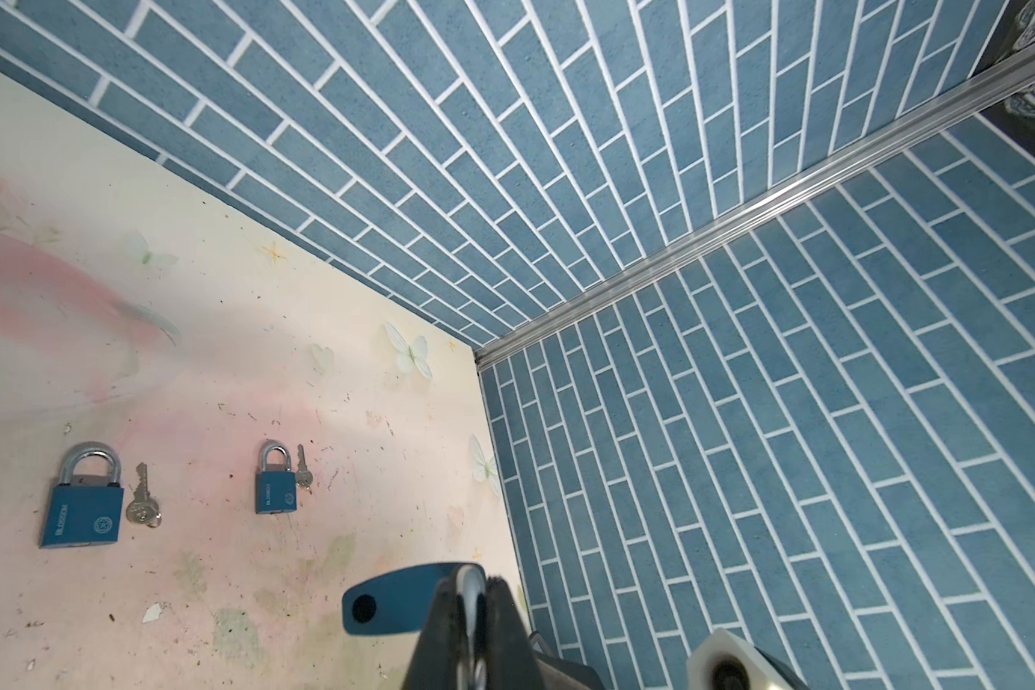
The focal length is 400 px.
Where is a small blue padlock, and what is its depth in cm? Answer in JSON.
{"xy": [85, 511], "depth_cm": 27.1}
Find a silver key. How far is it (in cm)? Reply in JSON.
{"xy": [302, 465], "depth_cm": 43.2}
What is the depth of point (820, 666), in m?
0.510
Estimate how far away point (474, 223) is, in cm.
59.5
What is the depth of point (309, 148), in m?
0.455
